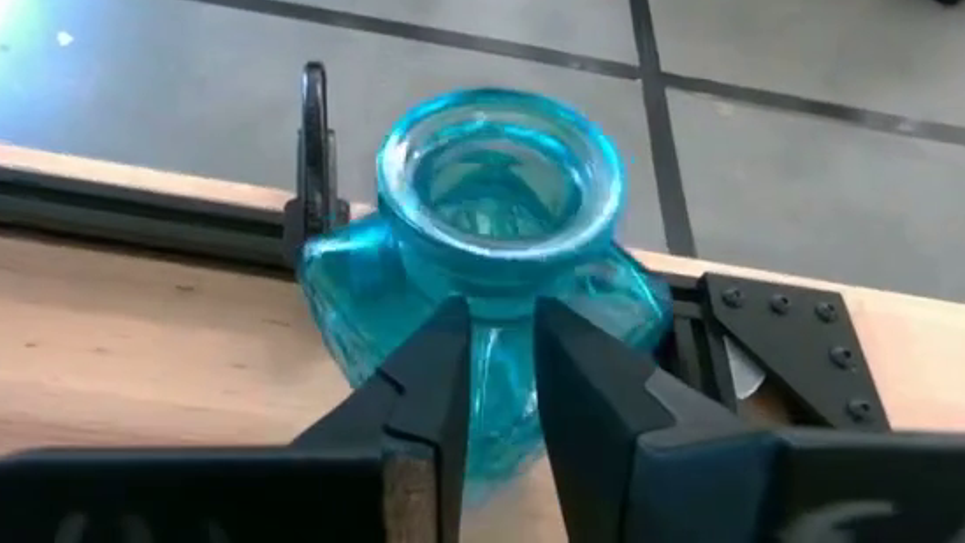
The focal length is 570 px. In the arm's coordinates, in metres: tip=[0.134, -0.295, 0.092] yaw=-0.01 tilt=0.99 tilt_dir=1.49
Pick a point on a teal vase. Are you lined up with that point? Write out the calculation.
Teal vase: at (477, 262)
Where the gripper would land if lowered vertically: (501, 324)
Error right in the image: about -0.006 m
Error up in the image: about 0.005 m
Image right, in the arm's axes = (cos(yaw), sin(yaw)) = (cos(-0.01), sin(-0.01)) = (1.000, -0.010)
Image up, in the arm's axes = (-sin(yaw), cos(yaw)) = (0.010, 1.000)
Move = error right * image right + error up * image up = -0.006 * (1.000, -0.010) + 0.005 * (0.010, 1.000) = (-0.006, 0.005) m
New position = tip + move = (0.134, -0.295) + (-0.006, 0.005) = (0.128, -0.290) m
Distance to move = sqrt((-0.006)^2 + 0.005^2) = 0.008 m
Lined up (within 0.02 m)? 0.008 < 0.02, so yes
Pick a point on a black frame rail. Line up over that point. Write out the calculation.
Black frame rail: at (85, 211)
Where the gripper would land if lowered vertically: (501, 324)
Error right in the image: about -0.140 m
Error up in the image: about 0.083 m
Image right, in the arm's axes = (cos(yaw), sin(yaw)) = (cos(-0.01), sin(-0.01)) = (1.000, -0.010)
Image up, in the arm's axes = (-sin(yaw), cos(yaw)) = (0.010, 1.000)
Move = error right * image right + error up * image up = -0.140 * (1.000, -0.010) + 0.083 * (0.010, 1.000) = (-0.139, 0.084) m
New position = tip + move = (0.134, -0.295) + (-0.139, 0.084) = (-0.005, -0.211) m
Distance to move = sqrt((-0.139)^2 + 0.084^2) = 0.162 m
Lined up before the move (within 0.02 m)? 0.162 >= 0.02, so no
